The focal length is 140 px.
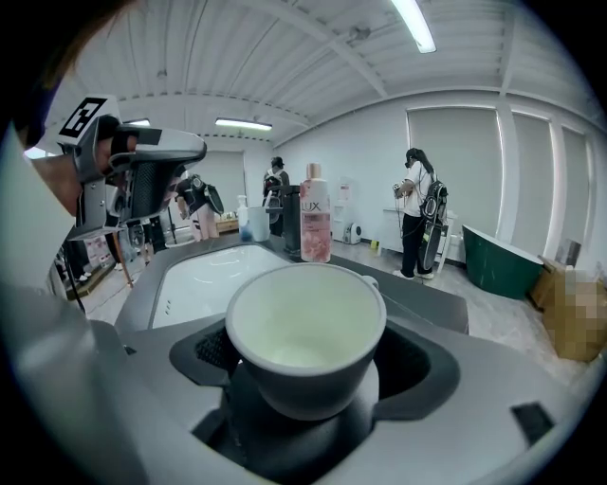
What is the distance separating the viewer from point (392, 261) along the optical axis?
6.951 ft

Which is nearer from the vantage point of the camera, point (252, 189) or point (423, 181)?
point (423, 181)

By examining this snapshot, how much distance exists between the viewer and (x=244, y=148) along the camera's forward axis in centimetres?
408.7

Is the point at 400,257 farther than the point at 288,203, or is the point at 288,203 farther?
the point at 400,257

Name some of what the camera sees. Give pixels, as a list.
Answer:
- white cup (305, 332)

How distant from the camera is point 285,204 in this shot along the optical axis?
1.200 ft

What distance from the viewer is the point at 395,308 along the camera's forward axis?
173 millimetres

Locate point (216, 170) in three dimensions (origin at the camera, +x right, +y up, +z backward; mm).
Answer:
(-2889, 2387, -3914)

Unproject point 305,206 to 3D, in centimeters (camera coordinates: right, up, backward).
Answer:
(0.0, 7.5, -28.2)

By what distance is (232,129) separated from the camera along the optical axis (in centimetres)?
322.7

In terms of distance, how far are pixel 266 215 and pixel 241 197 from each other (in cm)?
19.0

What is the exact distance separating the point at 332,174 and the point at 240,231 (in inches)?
130.41

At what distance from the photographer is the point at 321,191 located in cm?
26.8

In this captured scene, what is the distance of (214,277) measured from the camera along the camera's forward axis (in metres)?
0.321

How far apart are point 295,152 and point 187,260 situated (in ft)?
15.069

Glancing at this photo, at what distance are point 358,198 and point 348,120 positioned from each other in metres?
1.837

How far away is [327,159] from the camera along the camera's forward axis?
3278 millimetres

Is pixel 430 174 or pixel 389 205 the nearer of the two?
pixel 430 174
